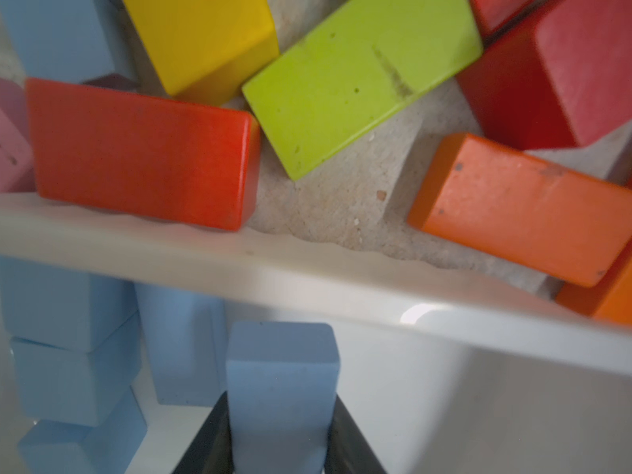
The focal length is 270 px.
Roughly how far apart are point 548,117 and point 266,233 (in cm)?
8.1

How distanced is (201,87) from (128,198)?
0.112 ft

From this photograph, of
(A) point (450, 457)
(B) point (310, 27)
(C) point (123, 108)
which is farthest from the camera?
(A) point (450, 457)

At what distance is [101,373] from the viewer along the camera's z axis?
0.080 meters

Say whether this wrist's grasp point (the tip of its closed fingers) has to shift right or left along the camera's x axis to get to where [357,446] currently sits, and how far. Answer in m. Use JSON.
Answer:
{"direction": "right", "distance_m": 0.023}

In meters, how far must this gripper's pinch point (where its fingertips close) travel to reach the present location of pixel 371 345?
0.043

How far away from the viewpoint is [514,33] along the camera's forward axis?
71mm

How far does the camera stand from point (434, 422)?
0.125m

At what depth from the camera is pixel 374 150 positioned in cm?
9.4

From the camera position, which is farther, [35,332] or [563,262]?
[563,262]

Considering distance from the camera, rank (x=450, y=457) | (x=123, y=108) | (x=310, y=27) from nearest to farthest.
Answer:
(x=123, y=108), (x=310, y=27), (x=450, y=457)

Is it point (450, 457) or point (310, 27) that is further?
point (450, 457)

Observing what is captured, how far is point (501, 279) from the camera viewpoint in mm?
110

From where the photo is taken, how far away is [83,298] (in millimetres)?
69

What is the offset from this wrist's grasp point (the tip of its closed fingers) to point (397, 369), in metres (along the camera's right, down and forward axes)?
(0.047, -0.001, 0.024)

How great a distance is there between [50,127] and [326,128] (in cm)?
7.4

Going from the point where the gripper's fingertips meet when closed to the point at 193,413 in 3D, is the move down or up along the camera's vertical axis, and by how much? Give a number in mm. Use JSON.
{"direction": "down", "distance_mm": 24}

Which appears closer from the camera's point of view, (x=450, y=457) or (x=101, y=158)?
(x=101, y=158)

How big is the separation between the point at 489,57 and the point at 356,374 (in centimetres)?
11.0

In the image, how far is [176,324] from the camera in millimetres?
83

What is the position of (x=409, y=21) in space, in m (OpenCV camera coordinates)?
(0.023, -0.052, 0.074)

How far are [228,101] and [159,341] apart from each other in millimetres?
79

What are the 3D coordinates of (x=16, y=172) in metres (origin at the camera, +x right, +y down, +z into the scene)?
(-0.099, -0.020, 0.075)

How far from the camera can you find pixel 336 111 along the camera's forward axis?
0.256 ft

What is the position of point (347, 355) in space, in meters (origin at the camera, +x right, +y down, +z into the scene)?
(0.013, 0.047, 0.113)

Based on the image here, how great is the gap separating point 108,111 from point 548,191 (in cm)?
12.5

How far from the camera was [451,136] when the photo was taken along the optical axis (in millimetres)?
90
